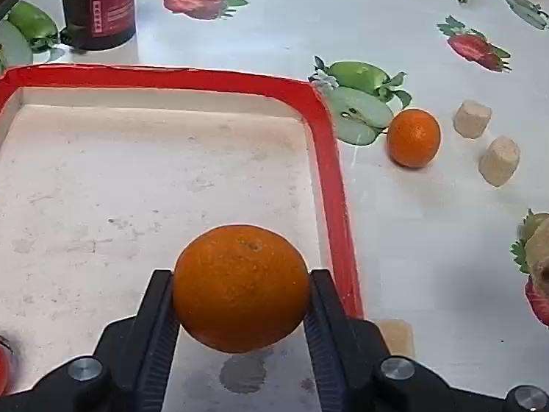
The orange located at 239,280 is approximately 34 millimetres in width.
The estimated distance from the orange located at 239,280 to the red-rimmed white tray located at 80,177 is 171 millimetres.
